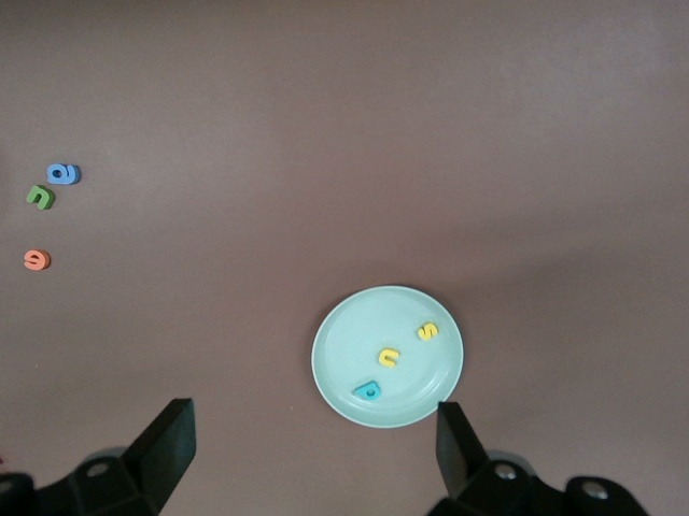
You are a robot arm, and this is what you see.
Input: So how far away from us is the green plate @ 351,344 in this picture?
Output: Roughly 21.9 inches.
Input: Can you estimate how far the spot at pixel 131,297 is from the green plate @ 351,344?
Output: Roughly 11.5 inches.
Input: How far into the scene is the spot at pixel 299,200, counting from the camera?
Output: Roughly 20.5 inches.
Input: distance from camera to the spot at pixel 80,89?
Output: Roughly 19.2 inches.
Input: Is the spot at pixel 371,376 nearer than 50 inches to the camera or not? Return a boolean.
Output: True
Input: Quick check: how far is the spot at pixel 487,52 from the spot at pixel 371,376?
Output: Roughly 17.1 inches.
